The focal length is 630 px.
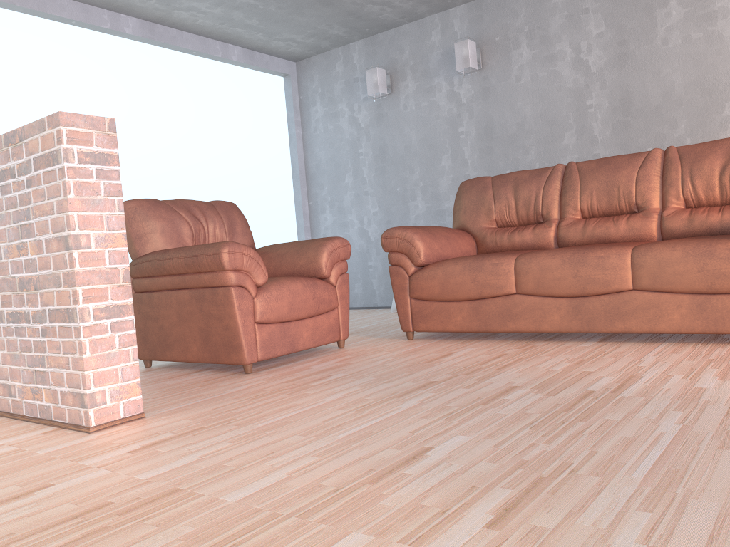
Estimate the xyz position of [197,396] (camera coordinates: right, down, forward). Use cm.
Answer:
(-67, 49, 253)

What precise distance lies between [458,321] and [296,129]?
349 cm

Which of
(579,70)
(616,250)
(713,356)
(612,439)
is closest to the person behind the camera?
(612,439)

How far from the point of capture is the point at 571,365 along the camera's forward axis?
250 cm

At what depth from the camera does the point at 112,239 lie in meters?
2.17

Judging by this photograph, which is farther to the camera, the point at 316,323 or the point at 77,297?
the point at 316,323

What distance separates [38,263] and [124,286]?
310 mm

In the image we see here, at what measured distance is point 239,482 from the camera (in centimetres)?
148

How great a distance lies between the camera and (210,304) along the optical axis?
2.96 meters

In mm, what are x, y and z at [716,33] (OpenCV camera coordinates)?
(2272, -1549, 4082)

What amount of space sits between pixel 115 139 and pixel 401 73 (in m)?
3.76

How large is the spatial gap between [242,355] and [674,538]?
7.10 feet

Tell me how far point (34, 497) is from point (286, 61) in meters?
5.33

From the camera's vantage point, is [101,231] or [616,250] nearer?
[101,231]

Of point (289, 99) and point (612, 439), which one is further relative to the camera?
point (289, 99)

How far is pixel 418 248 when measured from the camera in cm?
351

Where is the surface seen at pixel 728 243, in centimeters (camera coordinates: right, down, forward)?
(151, -13, 262)

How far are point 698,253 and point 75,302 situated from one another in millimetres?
2437

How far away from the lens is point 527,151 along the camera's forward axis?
4.90m

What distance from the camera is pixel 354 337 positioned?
156 inches

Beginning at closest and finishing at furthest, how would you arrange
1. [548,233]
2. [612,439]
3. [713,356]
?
[612,439], [713,356], [548,233]

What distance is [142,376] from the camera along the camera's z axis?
3.14 m

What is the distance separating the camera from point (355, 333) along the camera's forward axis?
414 cm
